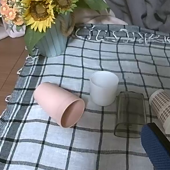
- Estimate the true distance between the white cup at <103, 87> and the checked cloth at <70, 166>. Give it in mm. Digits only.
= 179
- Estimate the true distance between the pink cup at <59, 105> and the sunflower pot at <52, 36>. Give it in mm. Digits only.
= 249
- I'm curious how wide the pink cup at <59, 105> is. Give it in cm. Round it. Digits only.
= 7
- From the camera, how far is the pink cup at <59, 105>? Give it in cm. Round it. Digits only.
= 35
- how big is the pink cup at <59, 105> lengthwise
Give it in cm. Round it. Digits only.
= 12
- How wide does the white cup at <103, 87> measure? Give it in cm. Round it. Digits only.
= 6
